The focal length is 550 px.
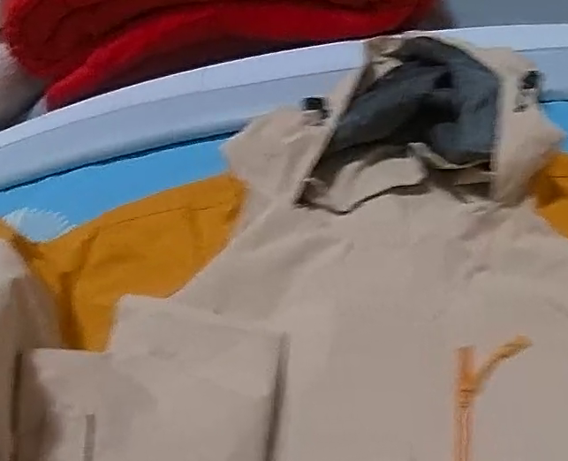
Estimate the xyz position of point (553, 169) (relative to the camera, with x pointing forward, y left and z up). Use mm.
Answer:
(390, -206, 55)

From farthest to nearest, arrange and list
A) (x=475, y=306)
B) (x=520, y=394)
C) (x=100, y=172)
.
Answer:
(x=100, y=172)
(x=475, y=306)
(x=520, y=394)

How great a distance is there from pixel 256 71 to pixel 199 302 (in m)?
0.350

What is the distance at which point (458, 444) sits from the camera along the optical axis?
10.23 inches

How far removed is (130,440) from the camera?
31.1 cm

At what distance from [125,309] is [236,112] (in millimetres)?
275

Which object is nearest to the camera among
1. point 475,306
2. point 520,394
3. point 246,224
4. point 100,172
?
point 520,394

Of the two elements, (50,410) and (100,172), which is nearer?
(50,410)

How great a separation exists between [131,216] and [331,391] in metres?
0.267

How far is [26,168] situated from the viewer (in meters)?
0.643

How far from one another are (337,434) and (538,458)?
11.0 cm

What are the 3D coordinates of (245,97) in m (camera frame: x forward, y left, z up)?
(0.591, 0.044, 0.147)

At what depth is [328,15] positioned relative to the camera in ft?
2.032

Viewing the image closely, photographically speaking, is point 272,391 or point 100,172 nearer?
point 272,391

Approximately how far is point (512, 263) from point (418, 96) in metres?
0.147

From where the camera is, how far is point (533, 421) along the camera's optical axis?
0.842ft

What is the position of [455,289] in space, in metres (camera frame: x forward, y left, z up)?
(0.333, -0.108, -0.035)

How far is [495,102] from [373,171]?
108 mm

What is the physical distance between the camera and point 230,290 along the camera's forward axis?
37.0cm

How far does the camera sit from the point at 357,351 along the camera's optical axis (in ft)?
1.041

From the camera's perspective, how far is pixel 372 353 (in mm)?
314

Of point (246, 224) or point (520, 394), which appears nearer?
point (520, 394)

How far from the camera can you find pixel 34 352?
1.157 ft
